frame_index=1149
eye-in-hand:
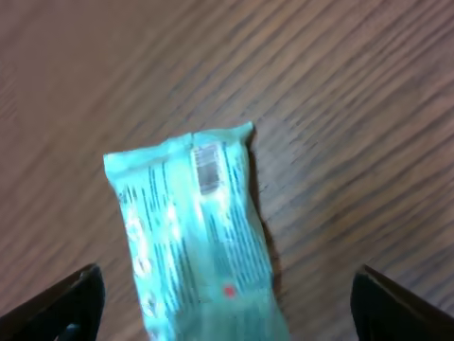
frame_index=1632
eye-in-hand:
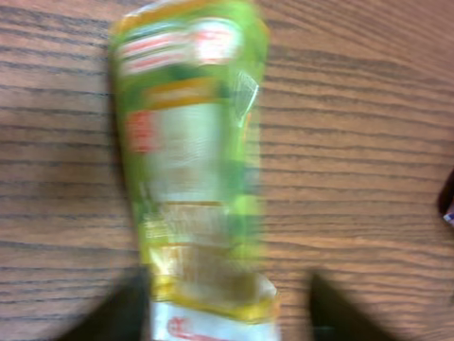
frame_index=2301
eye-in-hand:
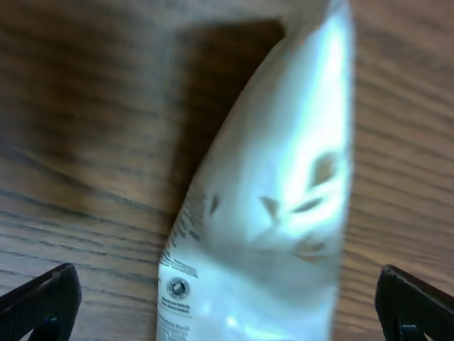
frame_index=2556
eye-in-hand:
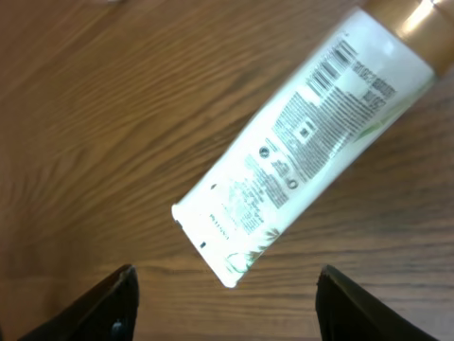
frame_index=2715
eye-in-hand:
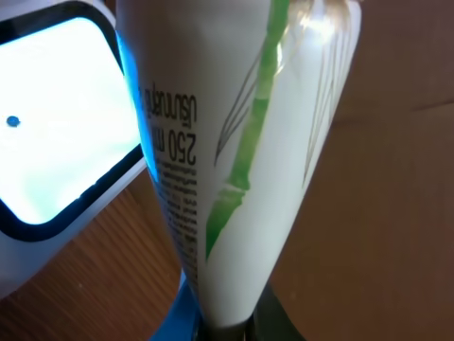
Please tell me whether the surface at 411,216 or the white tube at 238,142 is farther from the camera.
surface at 411,216
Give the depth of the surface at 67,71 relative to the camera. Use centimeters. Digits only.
12.0
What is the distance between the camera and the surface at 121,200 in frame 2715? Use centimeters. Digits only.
25.3
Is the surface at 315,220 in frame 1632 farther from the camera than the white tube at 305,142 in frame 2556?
Yes.
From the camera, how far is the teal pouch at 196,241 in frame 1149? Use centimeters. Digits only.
15.0
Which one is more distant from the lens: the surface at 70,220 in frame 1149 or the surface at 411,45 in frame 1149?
surface at 70,220 in frame 1149
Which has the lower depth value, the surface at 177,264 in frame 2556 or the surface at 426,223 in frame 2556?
surface at 426,223 in frame 2556
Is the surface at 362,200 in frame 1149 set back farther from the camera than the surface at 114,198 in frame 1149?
No.
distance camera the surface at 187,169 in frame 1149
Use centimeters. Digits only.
15.1
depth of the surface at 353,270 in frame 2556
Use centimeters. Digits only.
19.7
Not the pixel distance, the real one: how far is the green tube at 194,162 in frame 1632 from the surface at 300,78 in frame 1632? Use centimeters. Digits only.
10.0
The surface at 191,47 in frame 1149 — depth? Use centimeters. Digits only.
18.2
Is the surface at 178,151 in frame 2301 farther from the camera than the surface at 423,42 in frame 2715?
No.
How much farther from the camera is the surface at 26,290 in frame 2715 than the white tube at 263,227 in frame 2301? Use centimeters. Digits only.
7.0
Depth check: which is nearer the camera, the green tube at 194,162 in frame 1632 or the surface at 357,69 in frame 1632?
green tube at 194,162 in frame 1632
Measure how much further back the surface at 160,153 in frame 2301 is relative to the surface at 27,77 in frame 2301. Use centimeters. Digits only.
2.2
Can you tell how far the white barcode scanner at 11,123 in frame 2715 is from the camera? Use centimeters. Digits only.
10.5
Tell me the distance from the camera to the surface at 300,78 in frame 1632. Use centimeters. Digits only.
17.5
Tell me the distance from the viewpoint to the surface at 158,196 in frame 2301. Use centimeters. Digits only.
12.1
